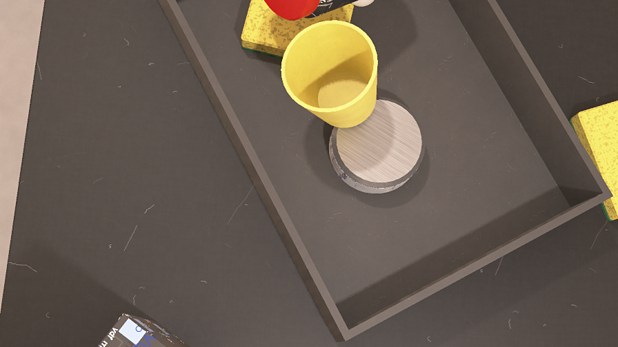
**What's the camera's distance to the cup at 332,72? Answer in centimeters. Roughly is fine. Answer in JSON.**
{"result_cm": 72}

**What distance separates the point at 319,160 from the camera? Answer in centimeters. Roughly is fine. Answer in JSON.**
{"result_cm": 75}

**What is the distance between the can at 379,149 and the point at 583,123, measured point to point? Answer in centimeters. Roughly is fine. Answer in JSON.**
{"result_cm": 20}

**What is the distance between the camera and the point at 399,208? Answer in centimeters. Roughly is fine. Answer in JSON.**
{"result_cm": 74}

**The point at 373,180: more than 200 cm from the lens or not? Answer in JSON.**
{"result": false}

